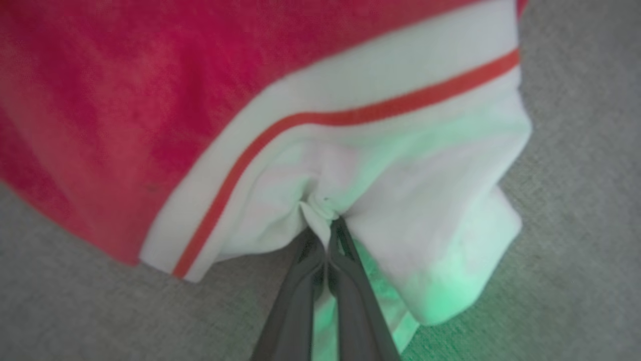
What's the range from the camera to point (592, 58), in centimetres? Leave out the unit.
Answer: 8.8
